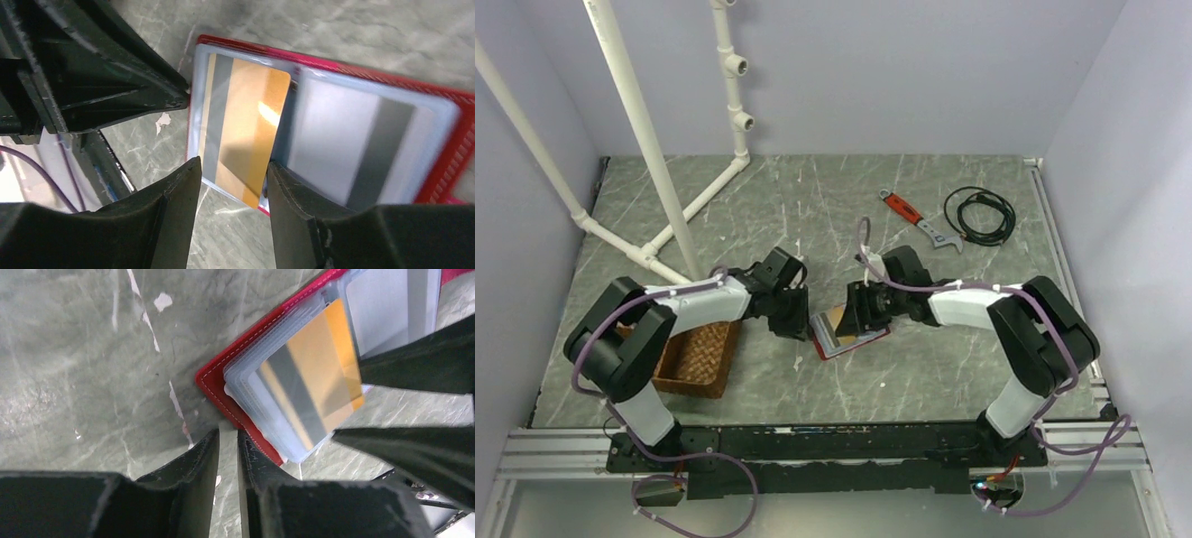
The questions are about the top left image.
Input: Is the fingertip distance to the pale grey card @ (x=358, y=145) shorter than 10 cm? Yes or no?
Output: yes
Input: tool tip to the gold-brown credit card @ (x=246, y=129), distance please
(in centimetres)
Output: about 2 cm
